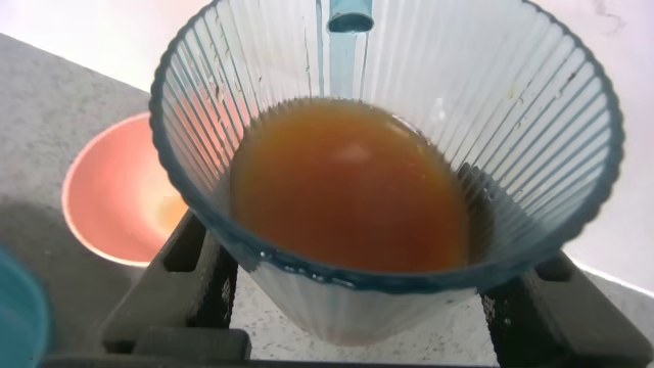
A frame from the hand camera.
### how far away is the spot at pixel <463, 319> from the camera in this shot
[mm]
322

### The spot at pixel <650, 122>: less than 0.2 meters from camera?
No.

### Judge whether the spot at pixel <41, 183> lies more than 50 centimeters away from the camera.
No.

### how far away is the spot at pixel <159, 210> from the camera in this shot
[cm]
32

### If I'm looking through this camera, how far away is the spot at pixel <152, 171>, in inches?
13

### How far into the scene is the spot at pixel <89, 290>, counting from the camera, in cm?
28

